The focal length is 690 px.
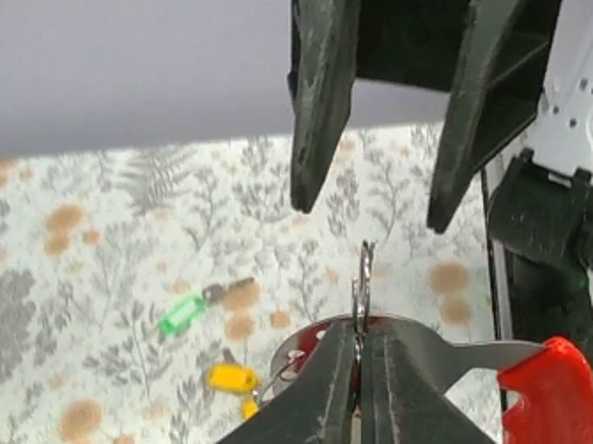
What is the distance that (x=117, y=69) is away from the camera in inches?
34.46

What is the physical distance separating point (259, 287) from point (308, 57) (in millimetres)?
528

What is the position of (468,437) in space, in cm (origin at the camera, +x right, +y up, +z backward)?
(2.1, -2.6, -8.1)

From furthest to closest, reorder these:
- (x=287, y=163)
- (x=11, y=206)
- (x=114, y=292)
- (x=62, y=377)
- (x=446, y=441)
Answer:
(x=11, y=206), (x=287, y=163), (x=114, y=292), (x=62, y=377), (x=446, y=441)

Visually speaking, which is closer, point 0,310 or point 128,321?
point 128,321

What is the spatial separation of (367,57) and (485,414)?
398mm

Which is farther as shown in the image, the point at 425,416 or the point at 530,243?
the point at 530,243

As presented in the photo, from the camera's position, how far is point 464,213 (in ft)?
2.28

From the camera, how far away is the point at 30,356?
688 millimetres

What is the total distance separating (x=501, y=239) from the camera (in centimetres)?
52.2

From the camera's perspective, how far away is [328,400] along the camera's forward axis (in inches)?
3.76

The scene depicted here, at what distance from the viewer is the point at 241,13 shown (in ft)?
2.62

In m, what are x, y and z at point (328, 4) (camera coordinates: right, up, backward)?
(0.008, 0.053, -0.170)

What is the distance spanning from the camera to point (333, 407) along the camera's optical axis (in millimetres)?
93

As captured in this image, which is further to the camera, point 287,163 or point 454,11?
point 287,163

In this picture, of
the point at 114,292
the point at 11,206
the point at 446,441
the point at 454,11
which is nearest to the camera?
the point at 446,441

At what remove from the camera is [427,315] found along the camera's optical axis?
0.62m

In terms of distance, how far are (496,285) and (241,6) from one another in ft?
1.40

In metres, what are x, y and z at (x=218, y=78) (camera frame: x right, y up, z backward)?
(-0.093, 0.174, -0.866)

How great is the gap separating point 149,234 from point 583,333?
464 millimetres

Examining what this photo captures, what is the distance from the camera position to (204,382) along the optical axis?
619 millimetres

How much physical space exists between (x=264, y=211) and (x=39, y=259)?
25.2cm

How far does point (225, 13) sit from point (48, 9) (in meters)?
0.20
